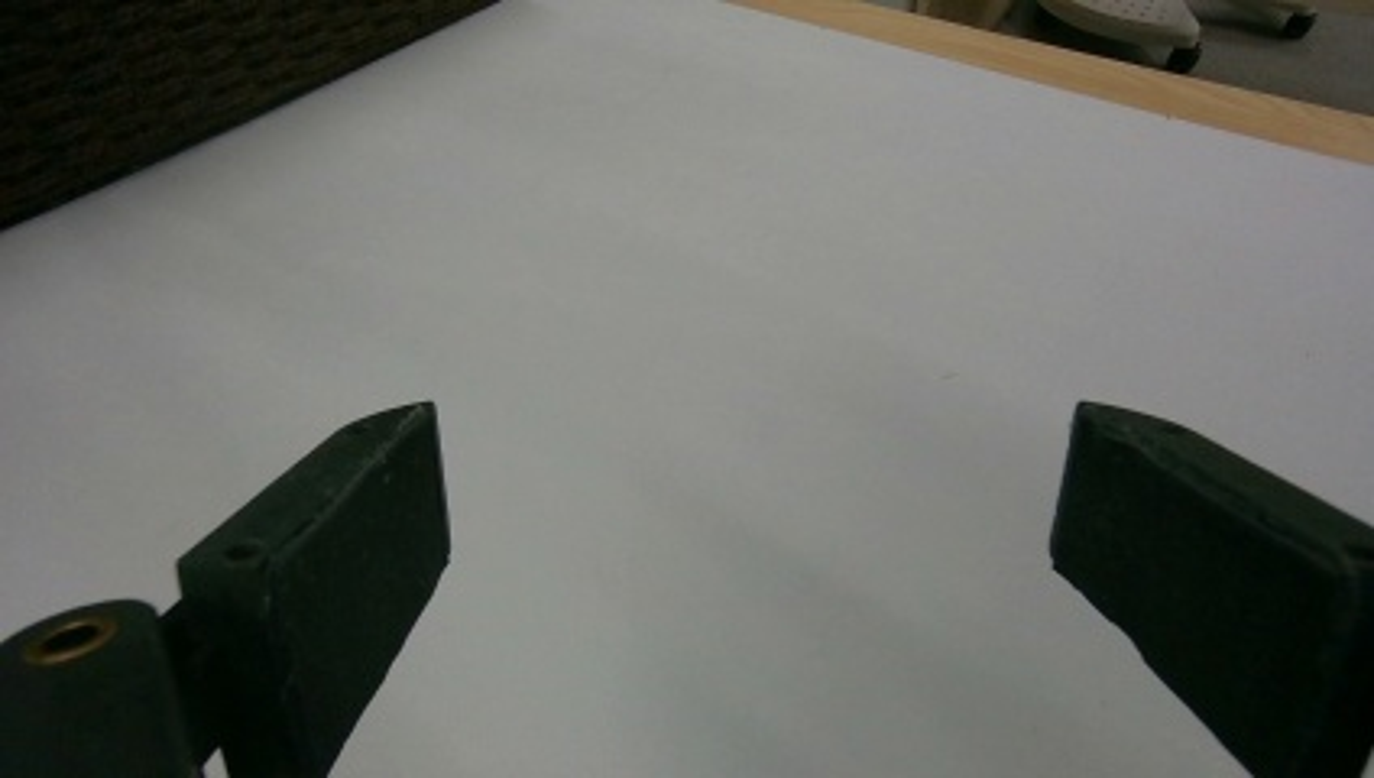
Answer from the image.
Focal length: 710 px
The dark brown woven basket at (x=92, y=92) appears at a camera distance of 0.34 m.
